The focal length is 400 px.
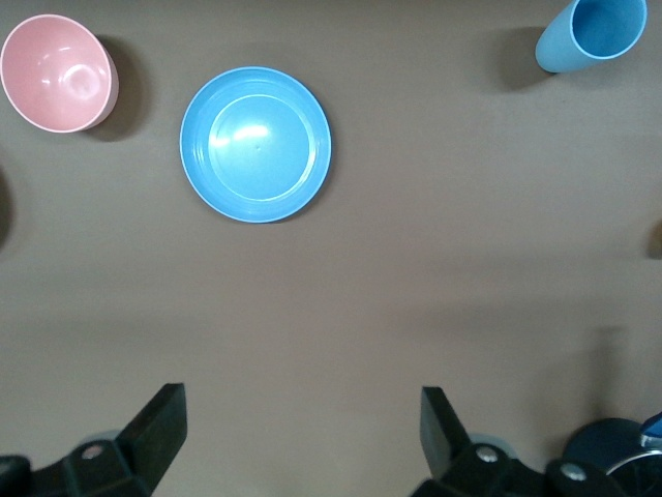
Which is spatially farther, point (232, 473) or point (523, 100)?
point (232, 473)

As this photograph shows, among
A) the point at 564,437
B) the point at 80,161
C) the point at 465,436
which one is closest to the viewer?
the point at 465,436

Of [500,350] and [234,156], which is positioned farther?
[500,350]

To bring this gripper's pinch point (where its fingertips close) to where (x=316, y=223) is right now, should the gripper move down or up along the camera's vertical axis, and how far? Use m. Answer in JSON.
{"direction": "up", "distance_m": 0.098}

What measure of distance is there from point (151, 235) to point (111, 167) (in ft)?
0.356

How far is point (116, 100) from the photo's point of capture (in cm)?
54.1

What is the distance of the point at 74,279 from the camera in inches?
23.04

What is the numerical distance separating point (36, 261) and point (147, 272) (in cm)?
16.5

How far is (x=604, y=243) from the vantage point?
55.9 centimetres

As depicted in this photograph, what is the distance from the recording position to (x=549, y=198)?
55.0cm

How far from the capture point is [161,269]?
580 mm

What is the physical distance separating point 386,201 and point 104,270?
420 mm

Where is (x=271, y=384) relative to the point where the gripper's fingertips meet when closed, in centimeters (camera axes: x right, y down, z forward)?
(-8.4, 14.5, 44.4)

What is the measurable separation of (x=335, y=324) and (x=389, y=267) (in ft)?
0.377

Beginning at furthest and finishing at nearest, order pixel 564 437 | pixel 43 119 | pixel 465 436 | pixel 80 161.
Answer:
pixel 564 437, pixel 80 161, pixel 43 119, pixel 465 436

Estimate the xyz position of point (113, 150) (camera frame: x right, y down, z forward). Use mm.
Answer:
(-306, -138, 552)

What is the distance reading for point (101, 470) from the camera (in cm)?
9.8

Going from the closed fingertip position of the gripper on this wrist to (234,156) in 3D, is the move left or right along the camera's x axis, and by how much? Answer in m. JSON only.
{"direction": "left", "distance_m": 0.124}

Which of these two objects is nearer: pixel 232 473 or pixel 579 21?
pixel 579 21

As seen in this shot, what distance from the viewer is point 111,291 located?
58.7 centimetres

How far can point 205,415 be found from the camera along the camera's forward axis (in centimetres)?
62.0

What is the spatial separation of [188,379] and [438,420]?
56.8 centimetres

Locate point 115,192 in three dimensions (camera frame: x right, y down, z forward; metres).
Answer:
(-0.309, -0.082, 0.562)

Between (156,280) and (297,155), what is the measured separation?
27.4cm

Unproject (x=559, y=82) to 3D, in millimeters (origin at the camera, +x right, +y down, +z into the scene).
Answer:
(298, -222, 524)

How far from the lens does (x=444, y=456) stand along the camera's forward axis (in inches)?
4.62

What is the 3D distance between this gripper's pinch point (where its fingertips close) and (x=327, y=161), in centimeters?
40.6
